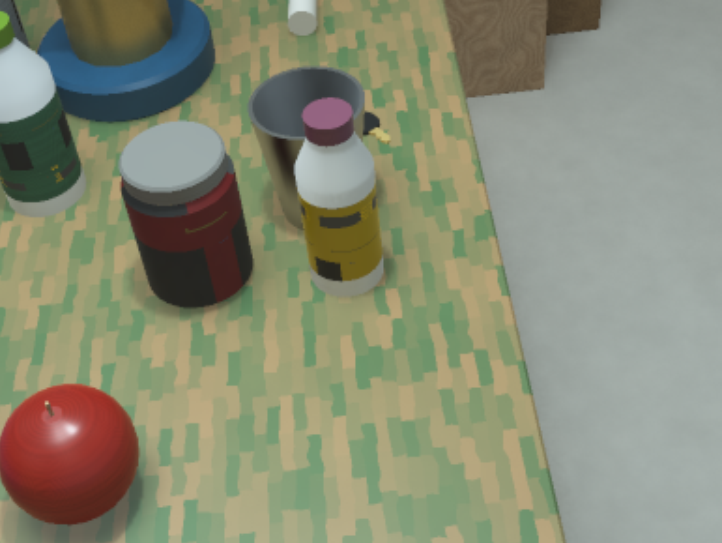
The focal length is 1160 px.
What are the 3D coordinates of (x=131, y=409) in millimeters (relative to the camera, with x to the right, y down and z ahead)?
(-142, 85, 715)

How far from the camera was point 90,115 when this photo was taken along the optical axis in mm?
911

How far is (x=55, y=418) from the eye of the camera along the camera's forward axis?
2.041 feet

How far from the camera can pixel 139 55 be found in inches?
35.76

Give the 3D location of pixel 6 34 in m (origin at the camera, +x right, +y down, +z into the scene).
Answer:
(-0.236, -0.157, 0.757)

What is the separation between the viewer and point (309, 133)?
68.5 centimetres

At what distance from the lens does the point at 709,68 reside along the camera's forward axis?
2.381 metres

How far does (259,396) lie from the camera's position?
0.715 m

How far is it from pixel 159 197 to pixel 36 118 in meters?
0.151

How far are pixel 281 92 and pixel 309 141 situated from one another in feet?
0.374

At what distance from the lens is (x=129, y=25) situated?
0.888 metres

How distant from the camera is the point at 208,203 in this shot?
70.7cm

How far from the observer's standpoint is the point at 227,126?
90.2 centimetres

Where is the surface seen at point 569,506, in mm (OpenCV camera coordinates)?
(301, 339, 1705)
